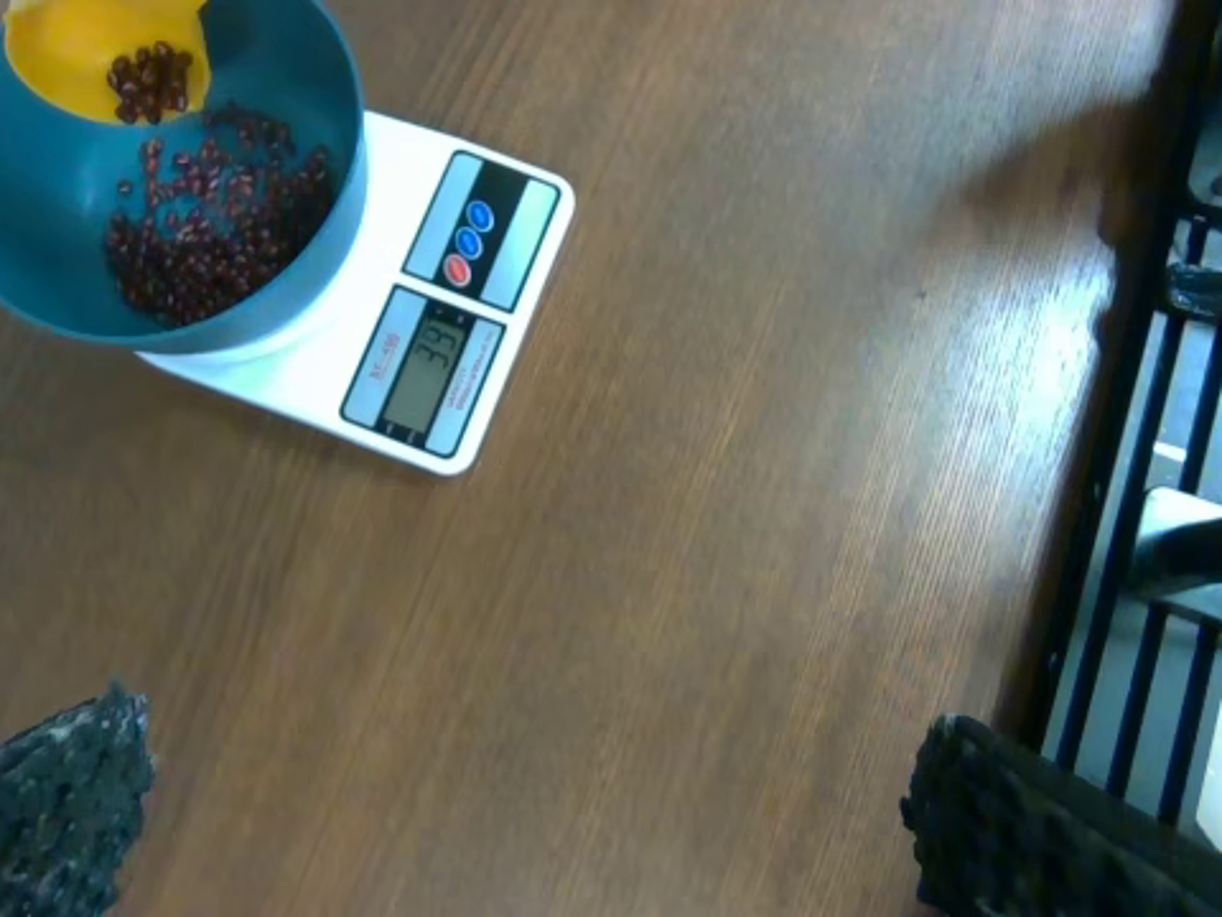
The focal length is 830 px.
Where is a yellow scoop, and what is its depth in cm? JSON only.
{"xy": [70, 36], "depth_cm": 28.9}
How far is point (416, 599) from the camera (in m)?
0.372
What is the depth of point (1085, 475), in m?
0.365
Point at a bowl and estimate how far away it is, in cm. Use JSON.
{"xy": [36, 164], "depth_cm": 35.4}
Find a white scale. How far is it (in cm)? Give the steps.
Position in the image: (385, 368)
Edge pixels: (304, 422), (416, 129)
Size in pixels = √((416 − 304)² + (422 − 129)²) = 314 px
Actual size ≈ 15.1 cm
Depth = focal length × actual size ÷ size in pixels = 830 × 15.1 ÷ 314 = 39.9 cm
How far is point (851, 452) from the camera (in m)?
0.373
